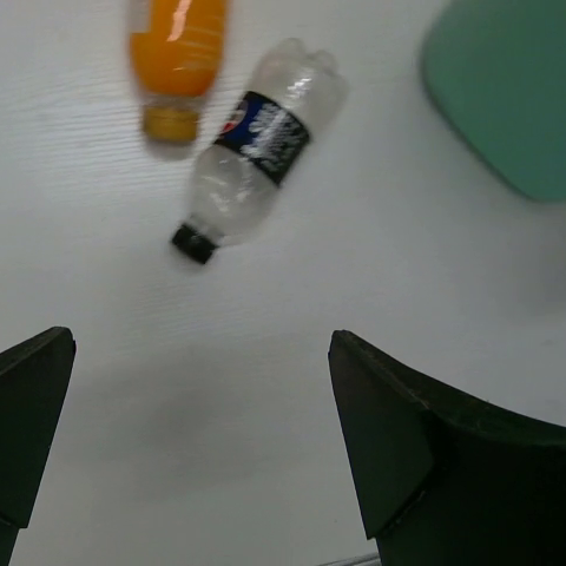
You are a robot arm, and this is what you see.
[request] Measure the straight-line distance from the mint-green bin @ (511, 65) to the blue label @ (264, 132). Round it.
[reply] approx. 6 inches
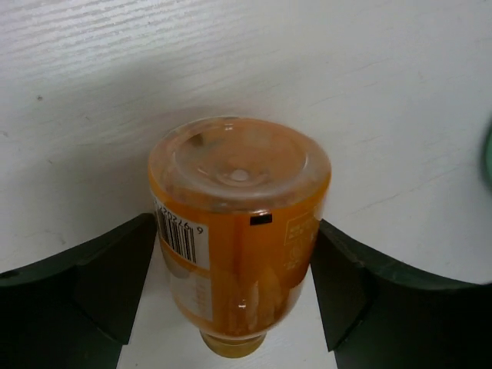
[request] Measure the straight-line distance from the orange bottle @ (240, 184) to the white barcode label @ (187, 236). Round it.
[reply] approx. 1 inch
